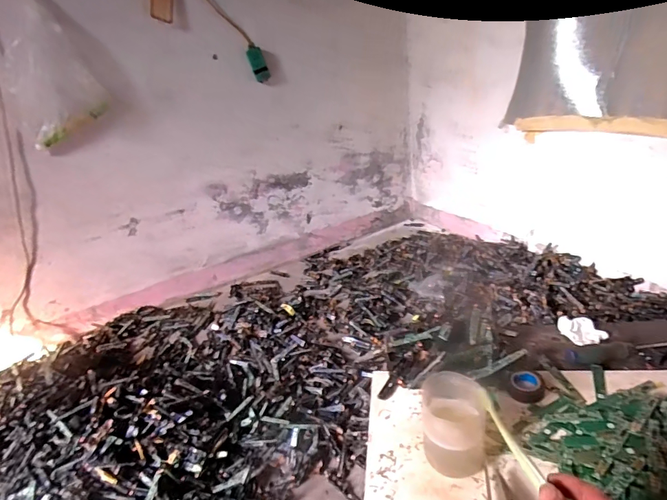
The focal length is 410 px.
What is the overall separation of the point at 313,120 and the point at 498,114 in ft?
2.31

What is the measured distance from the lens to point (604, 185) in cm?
127.7

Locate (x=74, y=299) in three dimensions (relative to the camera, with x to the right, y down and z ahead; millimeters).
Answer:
(-948, 183, 1517)

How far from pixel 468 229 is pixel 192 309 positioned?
120.6cm

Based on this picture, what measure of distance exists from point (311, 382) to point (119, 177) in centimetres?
93.5

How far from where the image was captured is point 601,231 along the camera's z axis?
132.8 centimetres

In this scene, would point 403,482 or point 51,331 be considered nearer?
point 403,482

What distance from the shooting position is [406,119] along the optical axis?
6.072ft

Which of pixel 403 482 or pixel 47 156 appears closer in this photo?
pixel 403 482

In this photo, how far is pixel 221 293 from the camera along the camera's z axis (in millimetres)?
1697

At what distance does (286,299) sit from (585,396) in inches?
44.54

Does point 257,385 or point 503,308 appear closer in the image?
point 257,385

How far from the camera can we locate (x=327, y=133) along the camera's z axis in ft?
5.67

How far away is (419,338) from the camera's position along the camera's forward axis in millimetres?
709

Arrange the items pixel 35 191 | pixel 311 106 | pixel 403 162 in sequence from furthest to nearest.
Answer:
pixel 403 162, pixel 311 106, pixel 35 191

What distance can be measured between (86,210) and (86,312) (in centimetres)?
40.7

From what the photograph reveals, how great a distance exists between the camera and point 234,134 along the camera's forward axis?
151.7cm

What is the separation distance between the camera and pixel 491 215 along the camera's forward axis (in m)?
1.68

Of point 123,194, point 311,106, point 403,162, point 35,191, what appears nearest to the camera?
point 35,191

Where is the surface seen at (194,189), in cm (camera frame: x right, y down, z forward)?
(-51.5, -22.6, 153.9)

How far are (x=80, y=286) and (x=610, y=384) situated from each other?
1.61 meters

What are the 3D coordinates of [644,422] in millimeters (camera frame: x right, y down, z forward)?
(380, 210, 506)

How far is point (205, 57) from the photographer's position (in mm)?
1348
